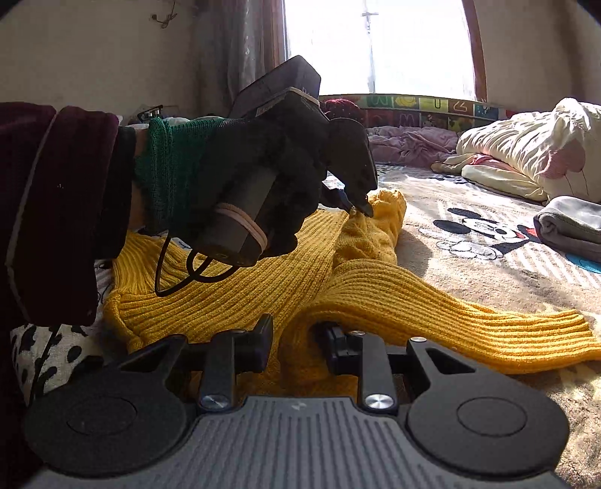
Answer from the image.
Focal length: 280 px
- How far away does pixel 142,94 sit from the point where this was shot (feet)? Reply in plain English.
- The distance between the camera and pixel 142,94 comes out to 5 feet.
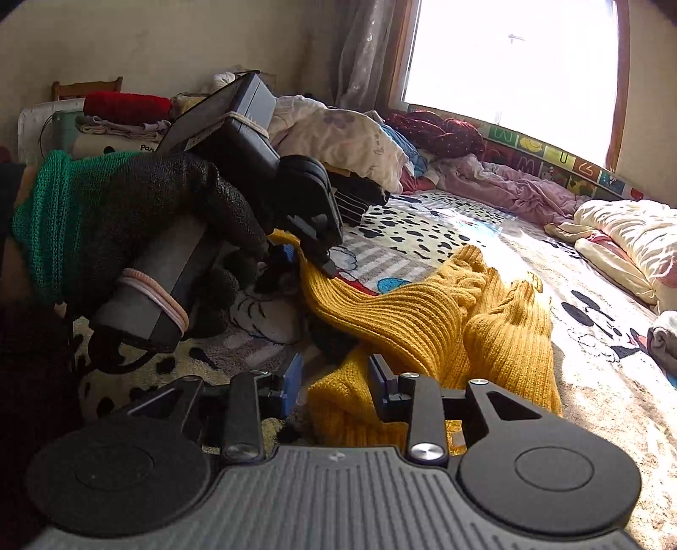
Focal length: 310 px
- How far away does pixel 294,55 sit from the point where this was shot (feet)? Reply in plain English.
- The distance between the camera and pixel 294,55 comes out to 6 feet.
